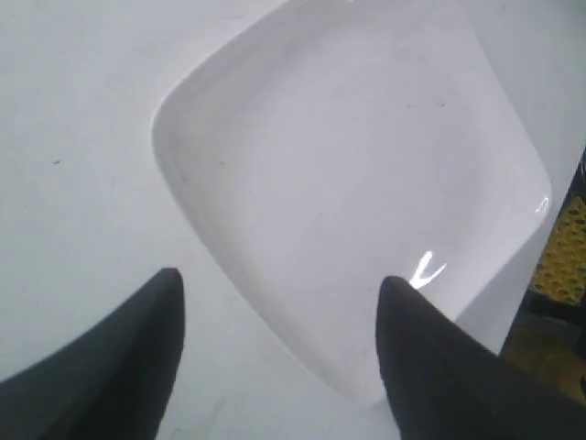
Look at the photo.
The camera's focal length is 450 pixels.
Q1. Where in the image do you see the plate, and how far from the camera (in meters)?
A1. [366, 164], 0.298 metres

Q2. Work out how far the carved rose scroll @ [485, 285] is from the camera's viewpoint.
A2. I can't tell, because I don't see any carved rose scroll.

Q3. Checking: how far is the point at [326, 364] from my camera right now?
A3. Roughly 0.286 metres.

